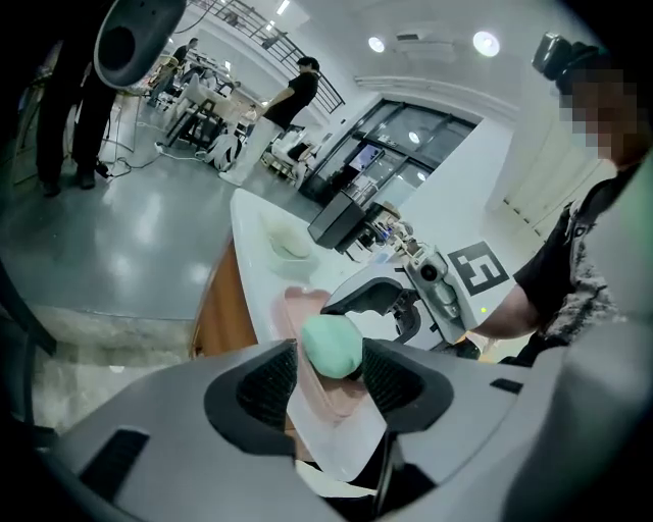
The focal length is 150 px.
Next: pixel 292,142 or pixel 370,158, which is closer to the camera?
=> pixel 370,158
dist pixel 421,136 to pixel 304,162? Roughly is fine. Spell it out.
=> three hundred thirty centimetres
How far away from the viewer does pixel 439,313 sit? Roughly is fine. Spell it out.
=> thirteen centimetres
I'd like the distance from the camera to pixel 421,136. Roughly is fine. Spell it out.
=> two hundred eighty-one centimetres
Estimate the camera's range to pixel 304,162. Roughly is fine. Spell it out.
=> four hundred nine centimetres
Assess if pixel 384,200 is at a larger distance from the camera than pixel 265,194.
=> yes
